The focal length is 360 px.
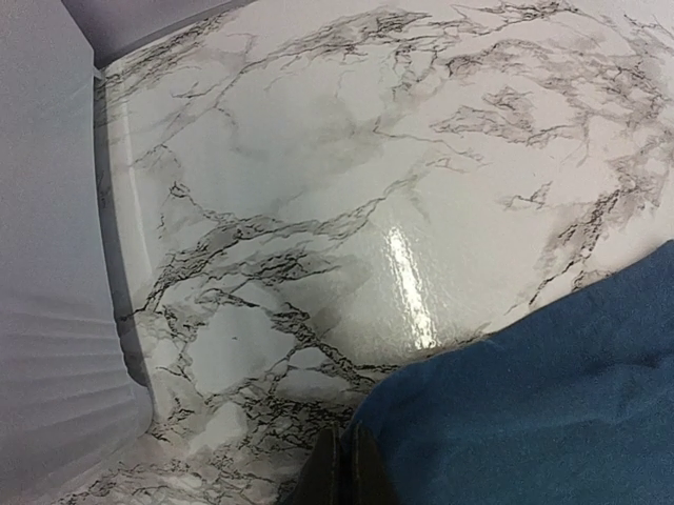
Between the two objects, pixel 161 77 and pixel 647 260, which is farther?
pixel 161 77

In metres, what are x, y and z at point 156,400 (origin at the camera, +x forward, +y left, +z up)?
(0.163, 0.101, -0.076)

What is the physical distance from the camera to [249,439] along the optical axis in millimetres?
156

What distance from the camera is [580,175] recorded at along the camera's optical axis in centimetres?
17.2

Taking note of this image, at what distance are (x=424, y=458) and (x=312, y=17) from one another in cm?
27.8

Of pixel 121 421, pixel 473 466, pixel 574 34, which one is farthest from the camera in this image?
pixel 574 34

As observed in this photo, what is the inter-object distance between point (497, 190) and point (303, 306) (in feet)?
0.381

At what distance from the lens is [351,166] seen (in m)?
0.181

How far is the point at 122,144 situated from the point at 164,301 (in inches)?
4.54

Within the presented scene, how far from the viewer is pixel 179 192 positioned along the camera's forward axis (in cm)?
18.7

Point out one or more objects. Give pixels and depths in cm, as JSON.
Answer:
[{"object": "blue cloth", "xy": [548, 400], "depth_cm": 15.0}]

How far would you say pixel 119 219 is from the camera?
18.7 centimetres

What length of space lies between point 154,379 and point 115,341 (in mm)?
35

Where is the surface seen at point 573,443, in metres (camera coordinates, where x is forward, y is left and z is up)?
(0.144, -0.122, -0.097)

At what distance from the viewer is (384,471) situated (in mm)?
69

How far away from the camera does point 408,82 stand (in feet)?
0.627

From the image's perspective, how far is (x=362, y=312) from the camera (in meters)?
0.166

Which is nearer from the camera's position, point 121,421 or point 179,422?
point 121,421
